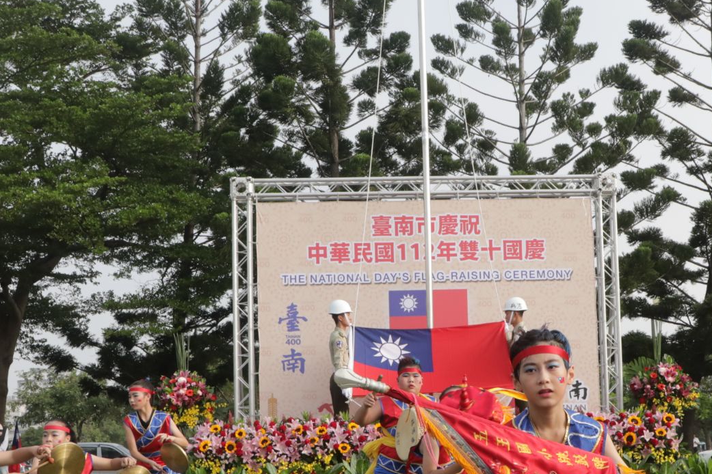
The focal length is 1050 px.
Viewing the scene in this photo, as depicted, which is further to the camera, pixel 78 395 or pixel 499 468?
pixel 78 395

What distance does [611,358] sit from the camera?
1590 centimetres

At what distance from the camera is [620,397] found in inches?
594

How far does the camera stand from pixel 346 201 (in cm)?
1631

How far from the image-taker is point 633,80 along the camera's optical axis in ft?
90.5

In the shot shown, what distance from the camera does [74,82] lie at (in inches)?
1011

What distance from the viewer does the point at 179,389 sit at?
541 inches

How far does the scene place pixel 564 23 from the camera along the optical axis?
91.8ft

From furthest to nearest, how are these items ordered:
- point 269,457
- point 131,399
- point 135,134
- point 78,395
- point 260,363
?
1. point 78,395
2. point 135,134
3. point 260,363
4. point 269,457
5. point 131,399

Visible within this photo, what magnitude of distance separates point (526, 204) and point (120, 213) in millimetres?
10543

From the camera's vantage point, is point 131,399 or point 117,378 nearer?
point 131,399

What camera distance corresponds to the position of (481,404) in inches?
185

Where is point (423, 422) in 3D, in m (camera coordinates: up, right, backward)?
(-0.72, 0.26, -4.02)

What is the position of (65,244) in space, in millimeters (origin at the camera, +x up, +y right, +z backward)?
(-223, -6496, -24205)

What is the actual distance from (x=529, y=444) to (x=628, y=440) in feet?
28.5

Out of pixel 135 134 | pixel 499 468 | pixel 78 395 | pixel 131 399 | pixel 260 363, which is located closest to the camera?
pixel 499 468

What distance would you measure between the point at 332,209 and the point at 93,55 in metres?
12.1

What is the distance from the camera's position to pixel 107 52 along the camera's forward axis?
26.4 m

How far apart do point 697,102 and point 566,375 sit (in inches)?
997

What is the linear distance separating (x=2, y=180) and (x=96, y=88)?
3.81 m

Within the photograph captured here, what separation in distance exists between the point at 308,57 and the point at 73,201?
22.2ft

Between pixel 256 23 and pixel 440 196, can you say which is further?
pixel 256 23

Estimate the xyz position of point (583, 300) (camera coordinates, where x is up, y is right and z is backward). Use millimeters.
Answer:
(-965, 3480, -15749)
